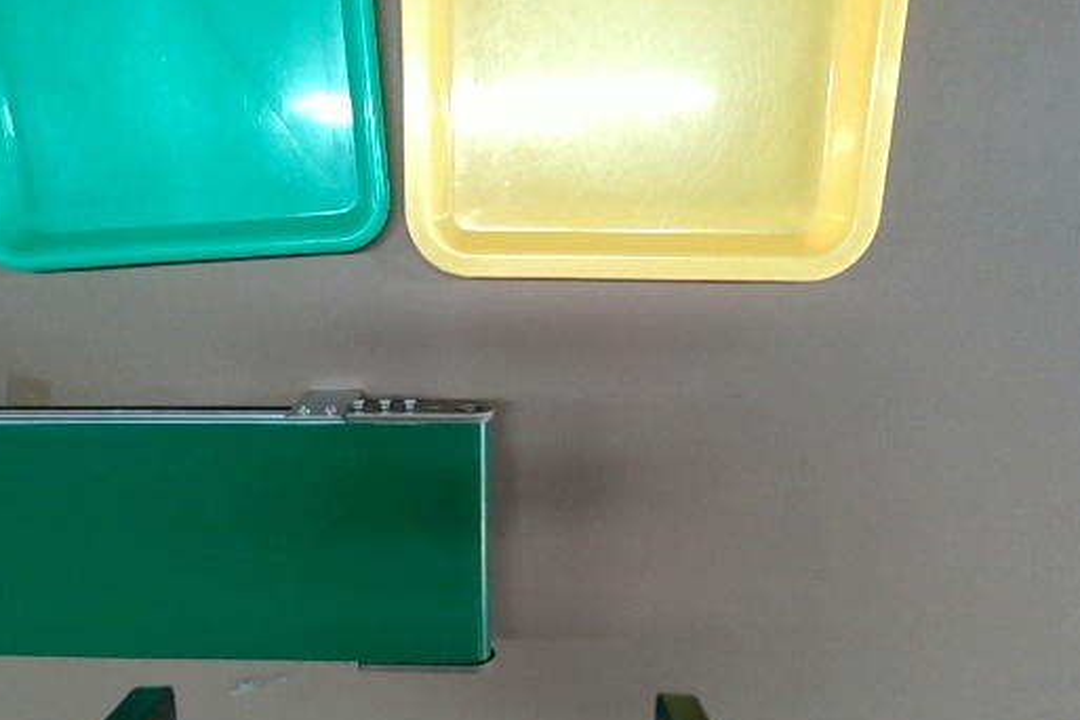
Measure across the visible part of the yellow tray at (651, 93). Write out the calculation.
Real size ≈ 26.3 cm
Edge pixels: (407, 94), (893, 94)
Apparent size = 893 - 407 = 486 px
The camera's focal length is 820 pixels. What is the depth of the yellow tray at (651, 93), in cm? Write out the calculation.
Distance = focal length * real size / apparent size = 820 * 26.3 / 486 = 44.4 cm
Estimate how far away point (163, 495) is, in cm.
46.8
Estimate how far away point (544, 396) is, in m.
0.51
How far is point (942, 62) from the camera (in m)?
0.45
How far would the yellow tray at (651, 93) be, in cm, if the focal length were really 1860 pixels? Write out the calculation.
Distance = focal length * real size / apparent size = 1860 * 26.3 / 486 = 100.7 cm
